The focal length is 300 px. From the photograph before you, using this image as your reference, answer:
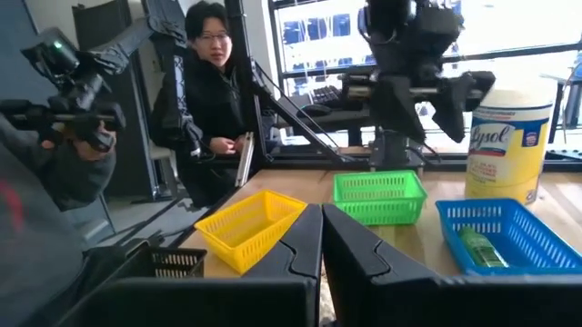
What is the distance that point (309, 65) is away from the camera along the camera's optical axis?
11.387ft

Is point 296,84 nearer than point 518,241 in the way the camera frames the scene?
No

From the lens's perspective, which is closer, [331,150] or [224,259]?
[224,259]

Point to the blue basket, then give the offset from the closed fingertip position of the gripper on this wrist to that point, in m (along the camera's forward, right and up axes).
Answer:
(505,231), offset (0.322, 0.296, -0.081)

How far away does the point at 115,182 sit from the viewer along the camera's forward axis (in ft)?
9.163

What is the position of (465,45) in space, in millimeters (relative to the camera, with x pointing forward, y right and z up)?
(3042, 1742, 1222)

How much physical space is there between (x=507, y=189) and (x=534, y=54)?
10.937 ft

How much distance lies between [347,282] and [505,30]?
3732mm

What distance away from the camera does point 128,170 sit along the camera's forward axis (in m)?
2.731

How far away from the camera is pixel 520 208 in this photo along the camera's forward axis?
1.351 ft

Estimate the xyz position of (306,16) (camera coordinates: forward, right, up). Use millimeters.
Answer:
(3316, 102, 1654)

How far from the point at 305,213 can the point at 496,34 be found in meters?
3.697

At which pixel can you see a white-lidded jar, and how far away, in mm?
[505, 136], 447 mm

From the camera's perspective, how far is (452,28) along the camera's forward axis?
0.321 m

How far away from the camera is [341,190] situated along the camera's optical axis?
57.3 cm

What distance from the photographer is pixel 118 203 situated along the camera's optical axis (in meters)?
2.792

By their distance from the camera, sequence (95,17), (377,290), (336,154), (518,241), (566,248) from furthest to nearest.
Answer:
(95,17) > (336,154) > (518,241) > (566,248) > (377,290)

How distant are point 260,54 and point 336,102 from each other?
2.543 meters

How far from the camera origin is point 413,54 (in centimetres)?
35.1
